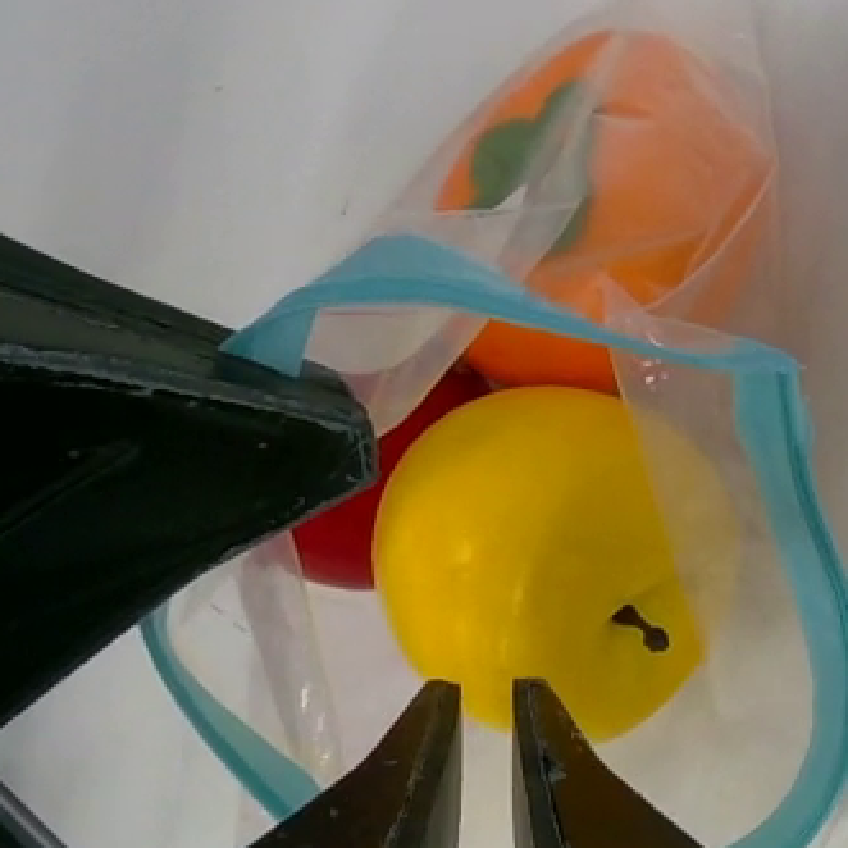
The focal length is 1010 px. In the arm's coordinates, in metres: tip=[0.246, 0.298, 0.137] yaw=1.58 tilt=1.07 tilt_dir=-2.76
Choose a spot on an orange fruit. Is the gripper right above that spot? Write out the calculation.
Orange fruit: pixel (672, 183)
Spot straight below the gripper: (759, 680)
Error right in the image: about 0.004 m
Error up in the image: about 0.105 m
Image right, in the arm's axes = (cos(yaw), sin(yaw)) = (cos(1.58), sin(1.58)) = (-0.009, 1.000)
Image up, in the arm's axes = (-sin(yaw), cos(yaw)) = (-1.000, -0.009)
Move = error right * image right + error up * image up = 0.004 * (-0.009, 1.000) + 0.105 * (-1.000, -0.009) = (-0.105, 0.003) m
Target = tip + move = (0.246, 0.298) + (-0.105, 0.003) = (0.141, 0.301) m
Distance to move = sqrt((-0.105)^2 + 0.003^2) = 0.105 m
Lined up (within 0.02 m)? 0.105 >= 0.02, so no
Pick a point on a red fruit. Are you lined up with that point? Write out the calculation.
Red fruit: pixel (336, 539)
Spot straight below the gripper: (759, 680)
Error right in the image: about -0.077 m
Error up in the image: about 0.033 m
Image right, in the arm's axes = (cos(yaw), sin(yaw)) = (cos(1.58), sin(1.58)) = (-0.009, 1.000)
Image up, in the arm's axes = (-sin(yaw), cos(yaw)) = (-1.000, -0.009)
Move = error right * image right + error up * image up = -0.077 * (-0.009, 1.000) + 0.033 * (-1.000, -0.009) = (-0.032, -0.077) m
Target = tip + move = (0.246, 0.298) + (-0.032, -0.077) = (0.214, 0.221) m
Distance to move = sqrt((-0.032)^2 + (-0.077)^2) = 0.083 m
Lined up (within 0.02 m)? 0.083 >= 0.02, so no
